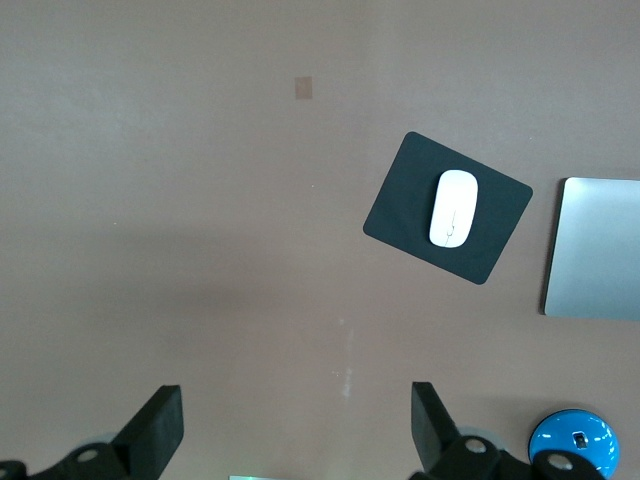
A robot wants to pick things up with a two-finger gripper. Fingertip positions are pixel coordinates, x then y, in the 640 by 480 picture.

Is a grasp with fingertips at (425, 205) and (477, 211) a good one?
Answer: Yes

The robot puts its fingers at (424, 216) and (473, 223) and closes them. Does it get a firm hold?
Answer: Yes

